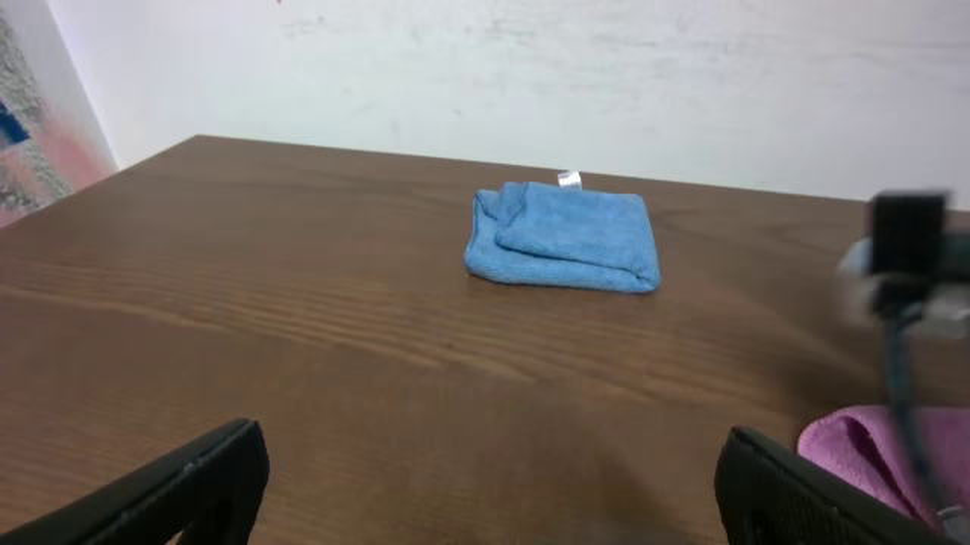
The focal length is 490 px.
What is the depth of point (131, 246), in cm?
45.1
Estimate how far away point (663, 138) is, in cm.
59.0
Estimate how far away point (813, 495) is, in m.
0.068
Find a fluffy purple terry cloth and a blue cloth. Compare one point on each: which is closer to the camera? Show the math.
Fluffy purple terry cloth: at (846, 441), depth ≈ 27.9 cm
Blue cloth: at (556, 236), depth ≈ 41.7 cm
Comparison: 27.9 < 41.7
Answer: fluffy purple terry cloth
